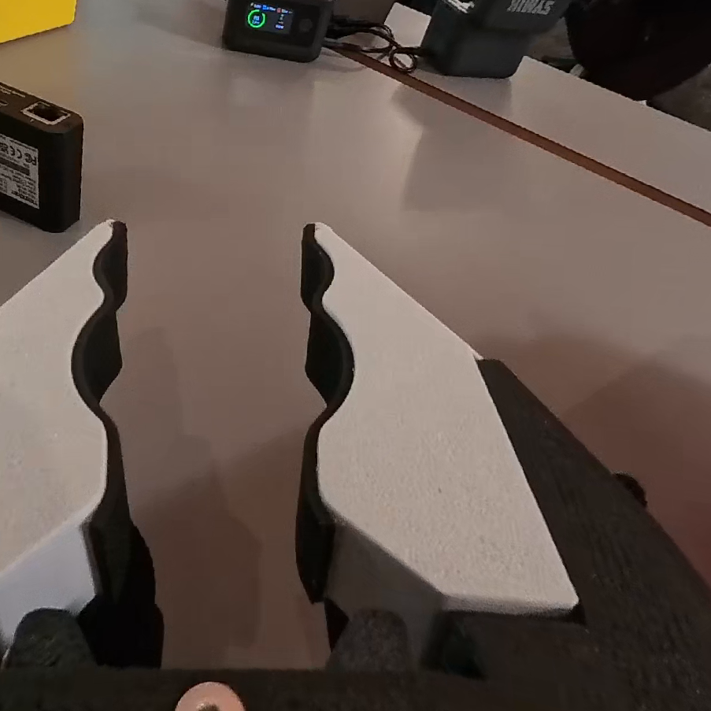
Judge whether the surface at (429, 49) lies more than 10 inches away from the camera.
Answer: yes
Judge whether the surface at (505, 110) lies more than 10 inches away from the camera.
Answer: yes
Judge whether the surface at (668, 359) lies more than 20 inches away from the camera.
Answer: no
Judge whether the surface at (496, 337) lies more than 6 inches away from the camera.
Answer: yes
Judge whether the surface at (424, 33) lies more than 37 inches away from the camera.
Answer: no
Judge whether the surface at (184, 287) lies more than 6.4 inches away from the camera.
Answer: yes
